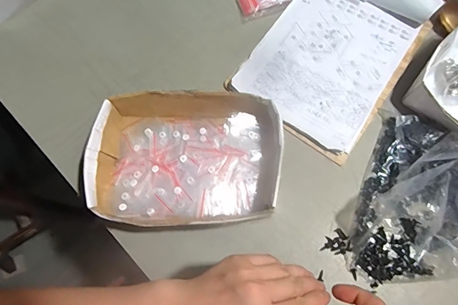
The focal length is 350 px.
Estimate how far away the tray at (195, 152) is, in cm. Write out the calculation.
Edges: (82, 159), (282, 159)
Actual span ≈ 27.6 cm
Apparent span = 282 - 82 = 200 px
Depth = focal length × actual span / apparent span = 350 × 27.6 / 200 = 48.3 cm
